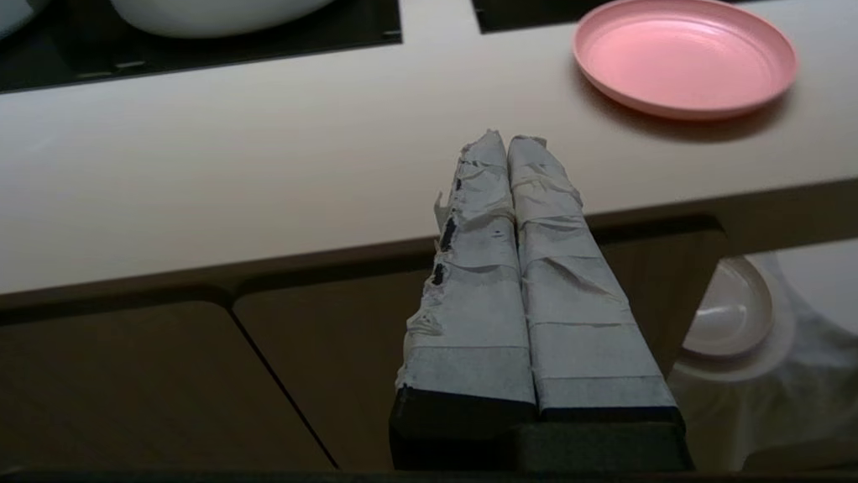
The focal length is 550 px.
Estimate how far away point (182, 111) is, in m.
0.519
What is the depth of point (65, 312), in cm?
40.5
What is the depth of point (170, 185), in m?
0.450
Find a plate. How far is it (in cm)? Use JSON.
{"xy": [684, 53], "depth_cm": 54.0}
